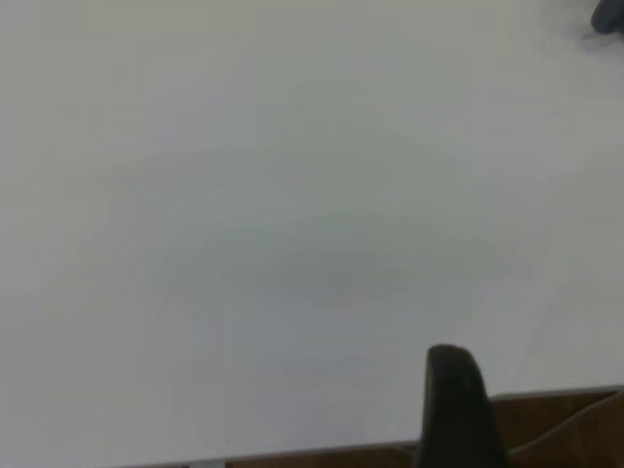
* **3D dist pixel (321, 156) to pixel (75, 263) (mm):** 204
* **pixel (558, 177) z distance from camera (mm):** 533
* **pixel (157, 366) depth (mm):** 488
* **dist pixel (558, 177) to pixel (331, 52) (mm):** 217
* **measured depth of pixel (331, 52) (mm):** 592
* **pixel (310, 349) depth value (mm):** 487
* **depth to pixel (321, 156) (mm):** 551
